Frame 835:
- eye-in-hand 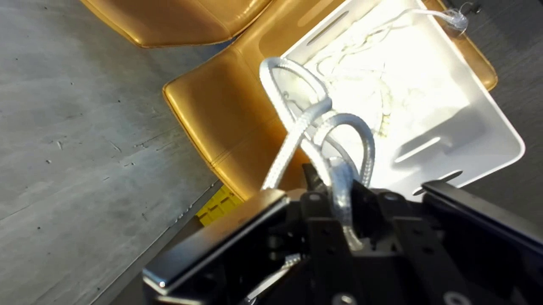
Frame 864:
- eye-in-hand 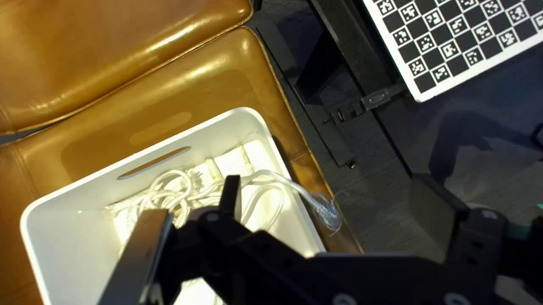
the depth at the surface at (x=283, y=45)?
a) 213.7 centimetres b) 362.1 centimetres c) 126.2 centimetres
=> c
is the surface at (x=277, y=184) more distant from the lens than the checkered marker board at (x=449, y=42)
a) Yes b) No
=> a
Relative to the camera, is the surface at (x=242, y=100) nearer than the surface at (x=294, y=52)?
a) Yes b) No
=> a
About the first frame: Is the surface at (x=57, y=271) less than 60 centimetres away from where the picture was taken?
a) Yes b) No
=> a
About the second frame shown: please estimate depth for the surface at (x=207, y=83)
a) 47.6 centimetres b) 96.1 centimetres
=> a
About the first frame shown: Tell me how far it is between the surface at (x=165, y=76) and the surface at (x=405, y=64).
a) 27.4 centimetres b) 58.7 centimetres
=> b
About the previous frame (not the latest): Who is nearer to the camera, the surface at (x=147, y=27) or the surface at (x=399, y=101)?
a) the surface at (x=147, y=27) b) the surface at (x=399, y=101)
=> a
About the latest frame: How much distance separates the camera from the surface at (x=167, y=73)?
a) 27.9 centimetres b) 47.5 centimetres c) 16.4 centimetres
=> b
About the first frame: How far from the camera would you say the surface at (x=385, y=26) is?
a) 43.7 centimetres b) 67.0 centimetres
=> b
